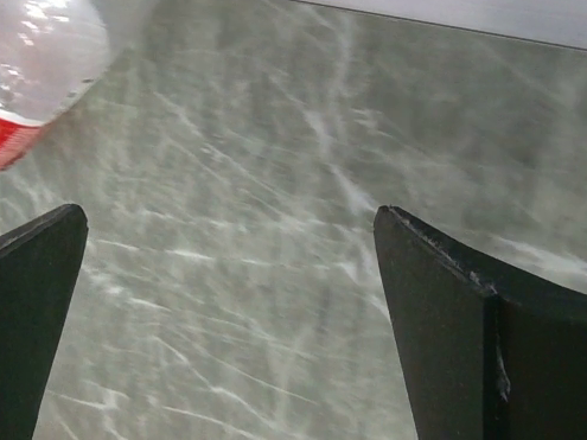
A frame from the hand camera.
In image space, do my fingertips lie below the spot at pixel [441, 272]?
No.
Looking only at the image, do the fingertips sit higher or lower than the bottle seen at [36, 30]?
The fingertips are lower in the image.
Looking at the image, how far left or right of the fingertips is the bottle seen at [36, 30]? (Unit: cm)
For the bottle seen at [36, 30]: 8.1 centimetres to the left.
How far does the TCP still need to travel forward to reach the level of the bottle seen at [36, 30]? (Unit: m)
Estimated 0.088 metres.
